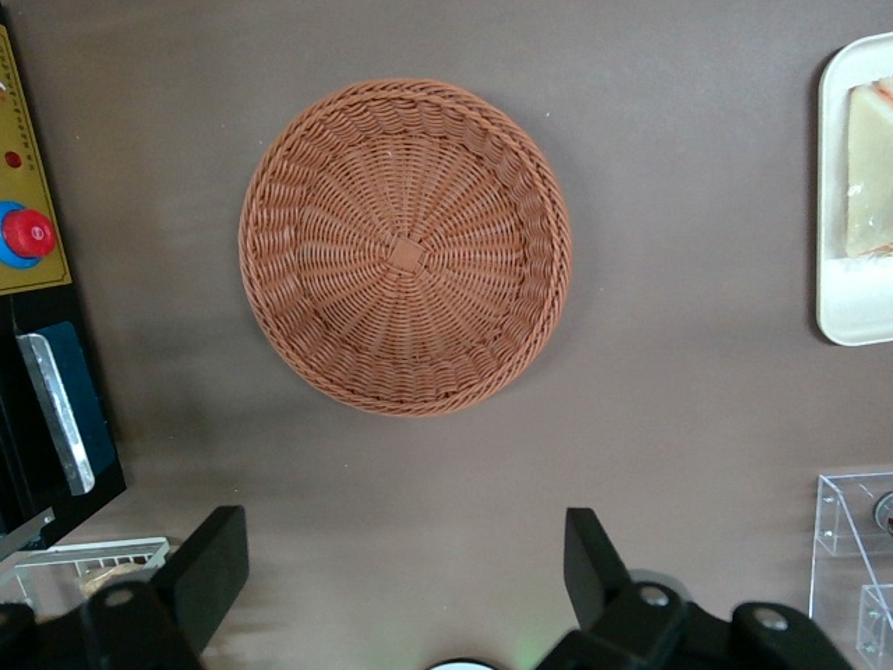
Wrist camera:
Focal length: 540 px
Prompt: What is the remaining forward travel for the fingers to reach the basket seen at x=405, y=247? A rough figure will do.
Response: about 37 cm

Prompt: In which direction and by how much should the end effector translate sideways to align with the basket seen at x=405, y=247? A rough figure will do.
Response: 3 cm to the left

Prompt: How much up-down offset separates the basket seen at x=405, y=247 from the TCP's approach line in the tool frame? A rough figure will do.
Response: 8 cm up

